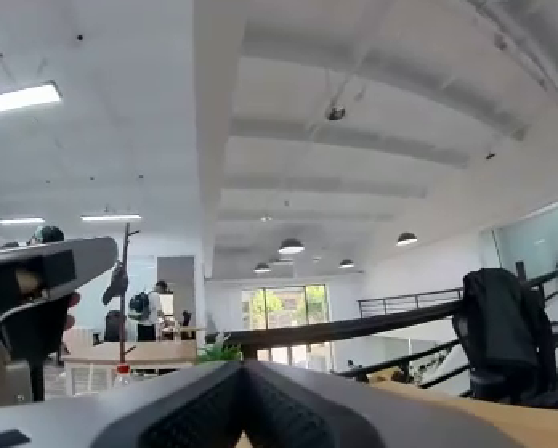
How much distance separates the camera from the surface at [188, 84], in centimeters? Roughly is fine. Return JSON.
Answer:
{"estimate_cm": 247}
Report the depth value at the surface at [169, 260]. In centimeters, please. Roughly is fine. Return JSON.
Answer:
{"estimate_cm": 494}
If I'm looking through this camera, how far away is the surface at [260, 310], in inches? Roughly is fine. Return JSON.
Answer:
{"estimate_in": 220}
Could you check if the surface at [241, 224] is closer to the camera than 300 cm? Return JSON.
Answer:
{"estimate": false}
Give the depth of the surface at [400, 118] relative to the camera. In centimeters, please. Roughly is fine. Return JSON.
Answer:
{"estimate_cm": 335}
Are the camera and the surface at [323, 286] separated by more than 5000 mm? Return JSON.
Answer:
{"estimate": true}
